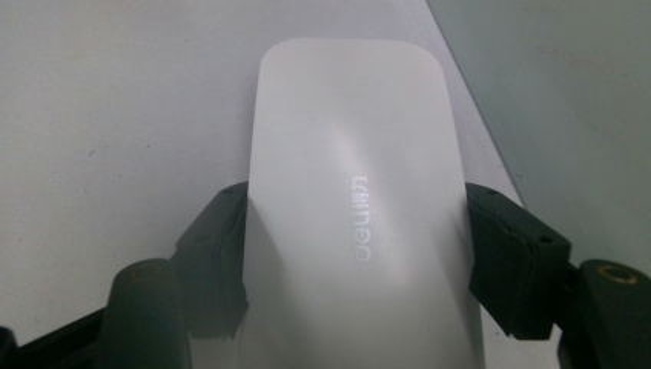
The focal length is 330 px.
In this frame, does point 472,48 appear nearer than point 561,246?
No

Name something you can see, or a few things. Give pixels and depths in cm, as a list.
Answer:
- mouse (353, 192): 8.3 cm

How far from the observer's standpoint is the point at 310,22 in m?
0.15

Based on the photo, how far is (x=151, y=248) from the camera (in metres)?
0.11

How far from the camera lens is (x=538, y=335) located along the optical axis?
6.9 centimetres

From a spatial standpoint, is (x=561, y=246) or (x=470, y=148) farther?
(x=470, y=148)

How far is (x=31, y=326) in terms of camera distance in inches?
3.92

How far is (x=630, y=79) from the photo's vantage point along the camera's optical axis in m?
0.10

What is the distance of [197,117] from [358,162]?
0.239 feet

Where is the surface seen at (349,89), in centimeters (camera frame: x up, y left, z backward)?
(2.6, -0.7, -9.1)

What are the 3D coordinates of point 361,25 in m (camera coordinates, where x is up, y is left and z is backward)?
(0.072, -0.017, -0.150)

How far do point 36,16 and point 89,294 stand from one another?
4.49 inches

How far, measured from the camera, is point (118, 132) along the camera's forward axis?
0.12 m

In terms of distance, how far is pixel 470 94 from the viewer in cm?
14.5

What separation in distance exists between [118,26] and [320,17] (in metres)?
0.08

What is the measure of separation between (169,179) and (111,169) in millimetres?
21

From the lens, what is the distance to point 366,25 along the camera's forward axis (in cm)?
15.0

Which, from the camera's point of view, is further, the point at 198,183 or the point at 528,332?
the point at 198,183
